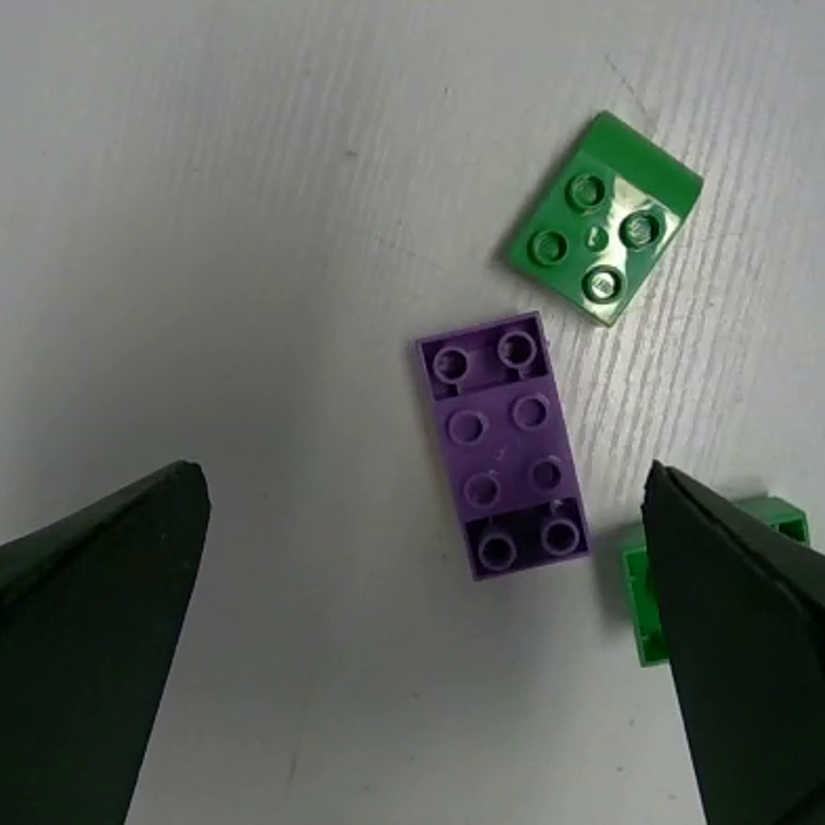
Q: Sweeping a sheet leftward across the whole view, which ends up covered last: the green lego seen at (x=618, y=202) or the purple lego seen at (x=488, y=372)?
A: the purple lego
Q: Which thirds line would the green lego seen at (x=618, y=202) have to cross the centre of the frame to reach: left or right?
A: left
